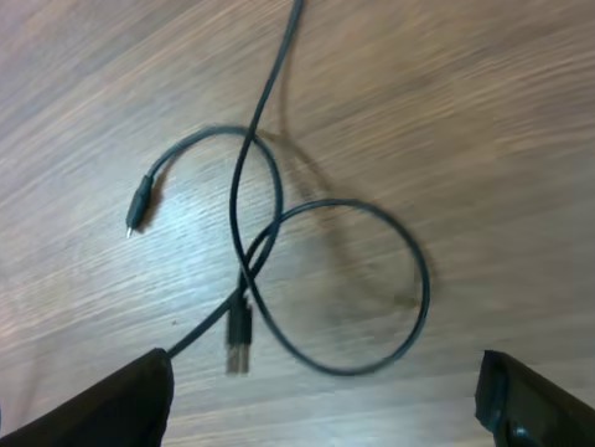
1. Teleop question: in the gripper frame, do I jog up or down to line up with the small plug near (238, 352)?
Move down.
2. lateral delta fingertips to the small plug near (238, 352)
Close to 5.5 centimetres left.
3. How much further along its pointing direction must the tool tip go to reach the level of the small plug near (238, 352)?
11.1 centimetres in the pointing direction.
